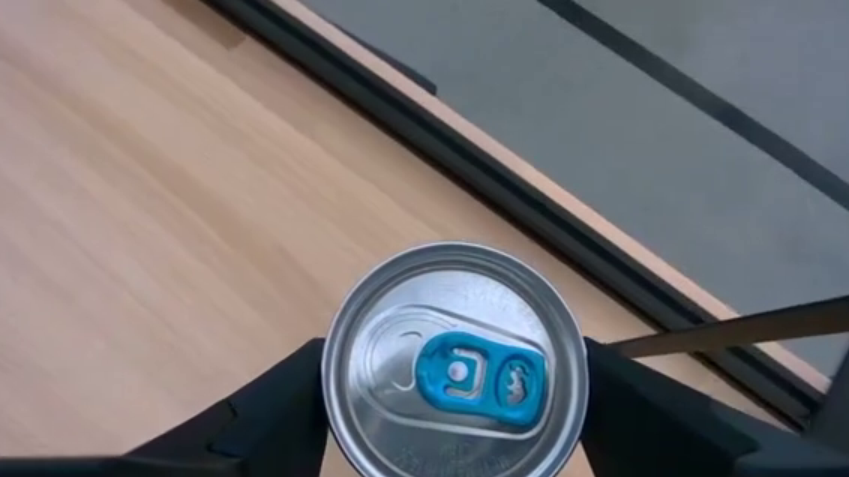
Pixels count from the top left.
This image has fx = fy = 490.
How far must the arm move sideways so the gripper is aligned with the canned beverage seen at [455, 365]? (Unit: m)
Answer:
left by 0.002 metres
